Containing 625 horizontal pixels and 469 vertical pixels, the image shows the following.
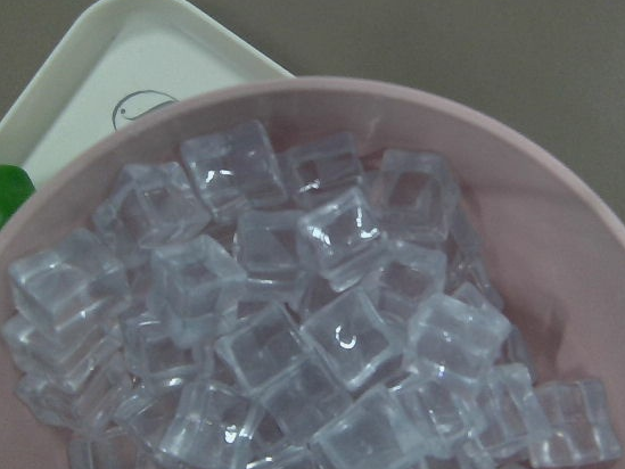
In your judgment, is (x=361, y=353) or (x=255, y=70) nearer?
(x=361, y=353)

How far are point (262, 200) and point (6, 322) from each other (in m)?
0.076

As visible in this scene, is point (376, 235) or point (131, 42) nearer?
point (376, 235)

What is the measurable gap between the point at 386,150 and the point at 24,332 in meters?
0.114

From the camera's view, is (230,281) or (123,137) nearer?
(123,137)

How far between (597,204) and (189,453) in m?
0.135

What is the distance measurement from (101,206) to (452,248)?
0.108 meters

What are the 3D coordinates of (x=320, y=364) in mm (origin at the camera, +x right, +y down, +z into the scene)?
(2, 39, 160)

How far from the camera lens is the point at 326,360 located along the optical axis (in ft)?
0.526

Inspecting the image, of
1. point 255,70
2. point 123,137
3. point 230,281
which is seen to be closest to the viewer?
point 123,137

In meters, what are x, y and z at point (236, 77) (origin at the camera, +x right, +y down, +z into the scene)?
(-0.033, -0.068, 0.231)

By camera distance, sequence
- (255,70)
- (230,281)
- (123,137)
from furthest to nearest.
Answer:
(255,70), (230,281), (123,137)

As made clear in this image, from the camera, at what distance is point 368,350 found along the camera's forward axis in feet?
0.526

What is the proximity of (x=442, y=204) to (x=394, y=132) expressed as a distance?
3.0 centimetres

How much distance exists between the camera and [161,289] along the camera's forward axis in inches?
5.99

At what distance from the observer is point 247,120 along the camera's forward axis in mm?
145

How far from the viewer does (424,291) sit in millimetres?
164

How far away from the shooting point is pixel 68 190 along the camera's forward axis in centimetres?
13.6

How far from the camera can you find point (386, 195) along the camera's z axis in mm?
163

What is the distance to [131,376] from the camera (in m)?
0.165

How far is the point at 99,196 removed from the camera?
143 millimetres

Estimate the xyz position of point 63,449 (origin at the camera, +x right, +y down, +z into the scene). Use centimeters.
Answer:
(-8.2, 7.1, 17.7)

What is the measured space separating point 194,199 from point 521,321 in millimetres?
124
